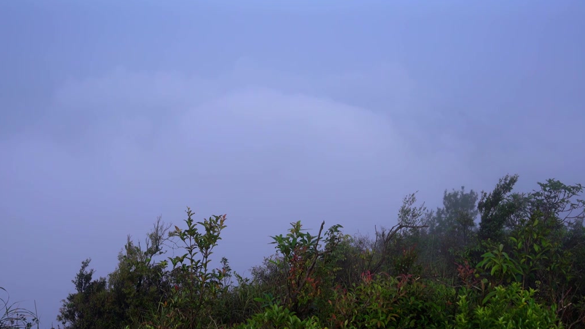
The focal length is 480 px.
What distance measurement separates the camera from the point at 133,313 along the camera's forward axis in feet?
24.6

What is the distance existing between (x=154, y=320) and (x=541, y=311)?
14.9 feet

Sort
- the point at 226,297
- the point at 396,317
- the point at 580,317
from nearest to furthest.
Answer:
the point at 396,317
the point at 580,317
the point at 226,297

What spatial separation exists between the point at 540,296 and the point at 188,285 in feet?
15.2

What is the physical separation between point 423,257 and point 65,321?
936 centimetres

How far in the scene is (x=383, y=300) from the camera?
4471 mm

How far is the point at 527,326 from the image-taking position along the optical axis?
11.8 feet

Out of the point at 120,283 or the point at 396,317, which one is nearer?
the point at 396,317

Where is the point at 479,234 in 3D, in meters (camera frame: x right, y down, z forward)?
(4.49, 1.68, 11.74)

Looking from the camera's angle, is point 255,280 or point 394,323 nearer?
point 394,323

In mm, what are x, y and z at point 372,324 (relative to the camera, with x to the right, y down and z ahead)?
(716, 1436, 4320)

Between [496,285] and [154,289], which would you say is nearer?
[496,285]

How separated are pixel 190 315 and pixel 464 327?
10.1 feet

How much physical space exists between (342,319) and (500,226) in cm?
832

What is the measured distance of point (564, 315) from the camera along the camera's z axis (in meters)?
6.21

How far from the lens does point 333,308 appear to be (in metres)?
4.79

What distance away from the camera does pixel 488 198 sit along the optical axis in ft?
39.5

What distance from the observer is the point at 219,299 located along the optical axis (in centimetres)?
672

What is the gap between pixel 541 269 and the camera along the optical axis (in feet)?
24.6

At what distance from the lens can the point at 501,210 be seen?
450 inches

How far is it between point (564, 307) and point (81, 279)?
7386 mm

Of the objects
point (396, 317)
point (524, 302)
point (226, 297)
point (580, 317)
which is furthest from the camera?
point (226, 297)

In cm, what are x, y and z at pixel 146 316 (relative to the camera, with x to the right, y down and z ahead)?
(-219, 228, 711)
